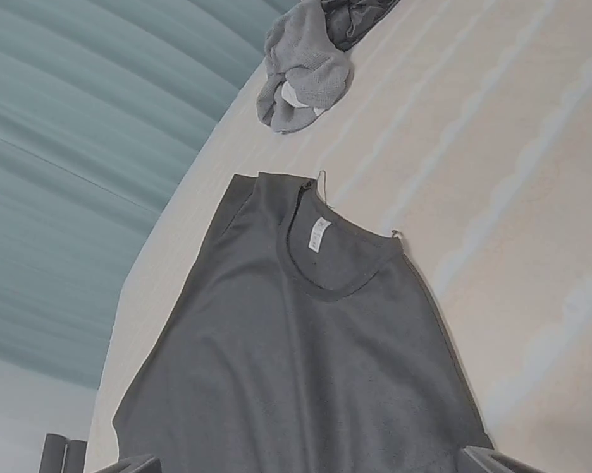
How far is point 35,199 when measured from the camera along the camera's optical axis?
1497mm

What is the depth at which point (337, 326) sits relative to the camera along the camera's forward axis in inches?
9.13

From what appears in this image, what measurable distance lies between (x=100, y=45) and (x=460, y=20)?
1592 mm

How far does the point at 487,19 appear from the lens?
0.877ft

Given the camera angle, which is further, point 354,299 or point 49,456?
point 49,456

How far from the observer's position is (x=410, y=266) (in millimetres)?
208

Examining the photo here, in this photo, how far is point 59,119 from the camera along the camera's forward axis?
4.515 feet

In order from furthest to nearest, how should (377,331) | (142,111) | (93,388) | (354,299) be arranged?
(93,388) → (142,111) → (354,299) → (377,331)

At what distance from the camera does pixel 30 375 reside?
188.0 centimetres

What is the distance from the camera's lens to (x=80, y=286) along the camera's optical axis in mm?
1805

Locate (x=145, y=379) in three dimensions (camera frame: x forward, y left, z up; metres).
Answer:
(0.536, 0.284, -0.256)

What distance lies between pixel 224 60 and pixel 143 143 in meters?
0.558

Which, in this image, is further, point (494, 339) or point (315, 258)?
point (315, 258)

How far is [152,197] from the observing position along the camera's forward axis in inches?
66.86

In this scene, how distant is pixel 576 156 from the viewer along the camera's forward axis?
150 mm

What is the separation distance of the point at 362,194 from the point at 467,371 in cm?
18.5

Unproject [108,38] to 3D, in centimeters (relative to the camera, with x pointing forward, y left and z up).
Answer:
(129.1, 84.1, 93.0)

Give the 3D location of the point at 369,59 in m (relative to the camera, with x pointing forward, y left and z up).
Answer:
(0.430, -0.098, 0.247)

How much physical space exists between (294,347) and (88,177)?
173.3 cm

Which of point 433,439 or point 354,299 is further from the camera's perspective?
point 354,299

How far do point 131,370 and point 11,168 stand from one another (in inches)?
58.05

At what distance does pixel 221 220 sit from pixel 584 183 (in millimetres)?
443

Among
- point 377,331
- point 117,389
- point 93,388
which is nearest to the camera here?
point 377,331
